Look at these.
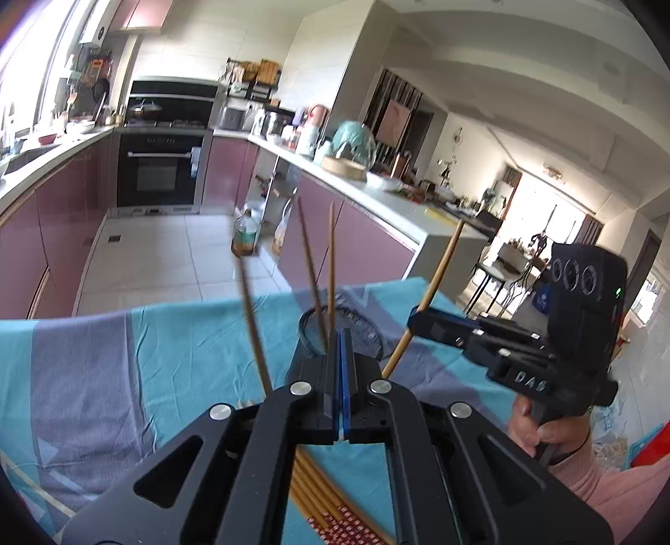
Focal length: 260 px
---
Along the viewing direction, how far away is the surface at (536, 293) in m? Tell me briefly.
I'd estimate 3.09 metres.

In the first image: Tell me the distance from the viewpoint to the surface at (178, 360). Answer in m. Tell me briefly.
0.25 metres or so.

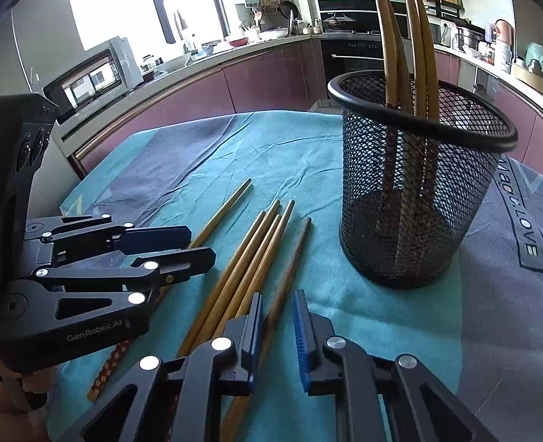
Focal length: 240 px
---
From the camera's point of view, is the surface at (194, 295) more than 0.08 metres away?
Yes

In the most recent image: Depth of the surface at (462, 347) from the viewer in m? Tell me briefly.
Around 0.08 metres.

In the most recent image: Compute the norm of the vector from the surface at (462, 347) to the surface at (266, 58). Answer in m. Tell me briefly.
1.54 metres

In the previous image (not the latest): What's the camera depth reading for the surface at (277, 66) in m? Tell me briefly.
Estimated at 2.04 metres.

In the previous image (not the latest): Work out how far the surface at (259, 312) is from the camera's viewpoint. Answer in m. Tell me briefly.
Somewhere near 0.37 metres.

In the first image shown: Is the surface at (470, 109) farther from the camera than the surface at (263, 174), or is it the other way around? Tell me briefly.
The farther one is the surface at (470, 109).

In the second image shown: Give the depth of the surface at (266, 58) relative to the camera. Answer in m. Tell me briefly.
Around 1.19 metres.

